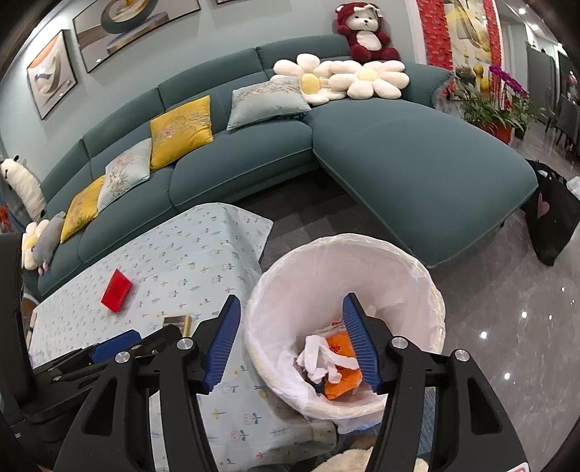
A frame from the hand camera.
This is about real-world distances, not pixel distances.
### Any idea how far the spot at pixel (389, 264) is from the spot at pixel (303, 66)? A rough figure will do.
143 cm

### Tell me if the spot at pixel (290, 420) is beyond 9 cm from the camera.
Yep

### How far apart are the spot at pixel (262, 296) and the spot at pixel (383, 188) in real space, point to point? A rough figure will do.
44 cm

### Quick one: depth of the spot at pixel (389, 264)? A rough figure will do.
31 cm

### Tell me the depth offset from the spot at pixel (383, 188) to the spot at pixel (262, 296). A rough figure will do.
-26 cm

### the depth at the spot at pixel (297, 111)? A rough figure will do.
96 cm

